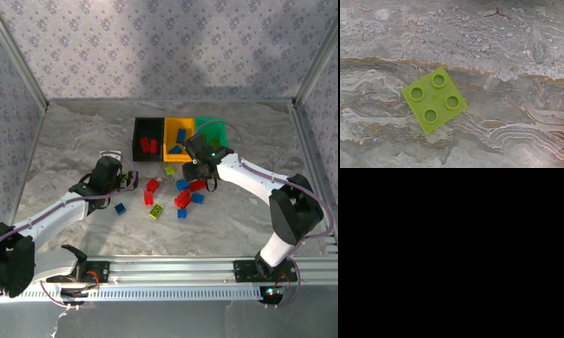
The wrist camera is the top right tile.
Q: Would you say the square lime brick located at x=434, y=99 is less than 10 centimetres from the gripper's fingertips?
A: yes
